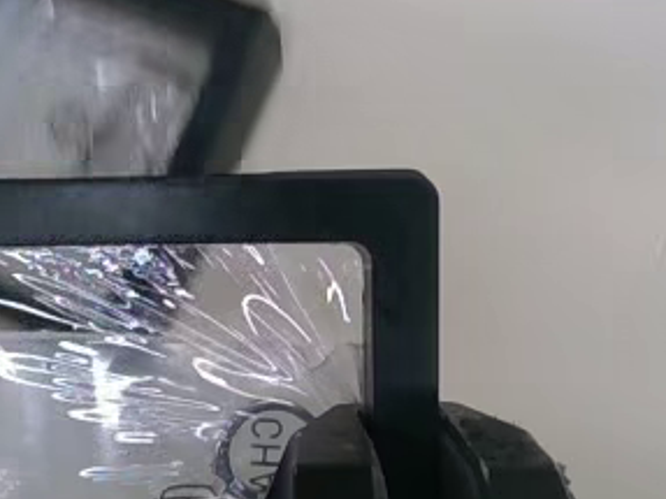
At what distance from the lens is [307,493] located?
7.5 cm

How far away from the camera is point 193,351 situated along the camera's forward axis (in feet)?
0.337

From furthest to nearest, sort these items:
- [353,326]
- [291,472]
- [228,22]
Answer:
[228,22]
[353,326]
[291,472]

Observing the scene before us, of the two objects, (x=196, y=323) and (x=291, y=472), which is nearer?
(x=291, y=472)

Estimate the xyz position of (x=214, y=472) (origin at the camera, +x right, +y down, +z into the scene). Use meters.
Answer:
(-0.014, 0.025, 0.103)

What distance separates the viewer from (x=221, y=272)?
4.01 inches

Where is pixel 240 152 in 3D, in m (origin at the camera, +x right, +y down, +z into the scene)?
(-0.017, -0.018, 0.171)

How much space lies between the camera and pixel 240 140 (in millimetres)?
169

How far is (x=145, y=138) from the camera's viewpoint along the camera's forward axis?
6.81 inches

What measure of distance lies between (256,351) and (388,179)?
0.026 m

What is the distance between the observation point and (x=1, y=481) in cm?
10.2

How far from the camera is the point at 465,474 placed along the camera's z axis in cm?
8.0

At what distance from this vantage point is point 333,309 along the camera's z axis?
101 millimetres

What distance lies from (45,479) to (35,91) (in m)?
0.097

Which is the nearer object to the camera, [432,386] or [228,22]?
[432,386]

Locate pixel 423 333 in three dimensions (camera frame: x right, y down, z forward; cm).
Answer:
(0.9, 0.8, 9.1)

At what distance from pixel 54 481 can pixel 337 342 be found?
3.6 centimetres

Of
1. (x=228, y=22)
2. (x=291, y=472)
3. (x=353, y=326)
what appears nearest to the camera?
(x=291, y=472)

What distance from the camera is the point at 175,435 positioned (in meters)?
0.103

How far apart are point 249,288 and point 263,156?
7.6 cm

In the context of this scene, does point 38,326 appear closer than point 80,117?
Yes

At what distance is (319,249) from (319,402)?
0.056 ft
